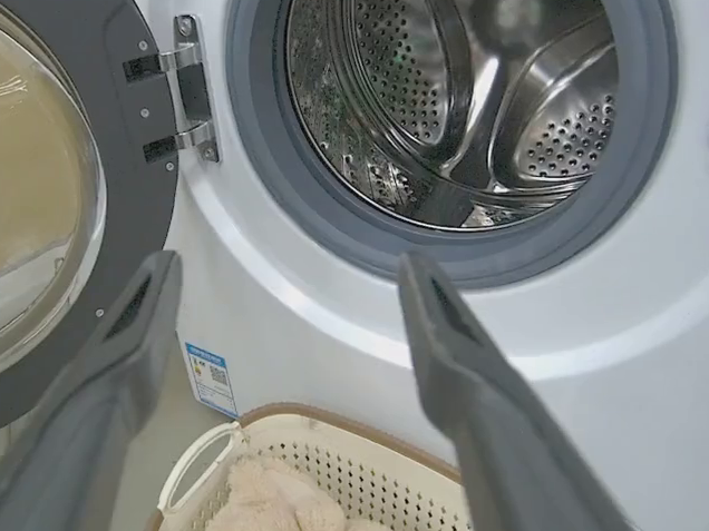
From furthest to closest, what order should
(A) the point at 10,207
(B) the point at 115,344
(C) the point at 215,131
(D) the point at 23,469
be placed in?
(C) the point at 215,131 → (A) the point at 10,207 → (B) the point at 115,344 → (D) the point at 23,469

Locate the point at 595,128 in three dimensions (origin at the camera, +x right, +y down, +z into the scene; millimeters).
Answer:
(297, -171, 712)

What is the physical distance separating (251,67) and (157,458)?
1.794 ft

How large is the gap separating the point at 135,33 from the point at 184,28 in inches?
2.20

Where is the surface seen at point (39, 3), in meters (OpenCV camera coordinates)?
(-0.230, -0.193, 0.362)

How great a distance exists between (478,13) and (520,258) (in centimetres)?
43.2

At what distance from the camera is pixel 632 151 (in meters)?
0.37

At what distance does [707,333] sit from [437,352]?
0.37m

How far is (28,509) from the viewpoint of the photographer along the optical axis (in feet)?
0.19

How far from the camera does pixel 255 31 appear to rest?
0.45m

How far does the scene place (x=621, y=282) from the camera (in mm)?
417

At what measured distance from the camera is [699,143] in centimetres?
35.0

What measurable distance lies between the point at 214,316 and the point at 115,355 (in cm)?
58.3

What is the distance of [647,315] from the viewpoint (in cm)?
42.0

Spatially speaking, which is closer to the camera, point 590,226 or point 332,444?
point 590,226

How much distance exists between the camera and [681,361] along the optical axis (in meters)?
0.41

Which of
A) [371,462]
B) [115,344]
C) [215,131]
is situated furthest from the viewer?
[371,462]

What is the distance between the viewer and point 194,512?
52.1 centimetres

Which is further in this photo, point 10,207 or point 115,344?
point 10,207

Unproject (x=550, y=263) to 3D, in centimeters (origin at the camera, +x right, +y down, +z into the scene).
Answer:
(14.5, -0.2, 43.4)

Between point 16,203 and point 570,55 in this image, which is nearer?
point 16,203

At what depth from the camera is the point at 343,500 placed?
24.71 inches

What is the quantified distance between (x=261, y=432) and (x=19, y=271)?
313 millimetres
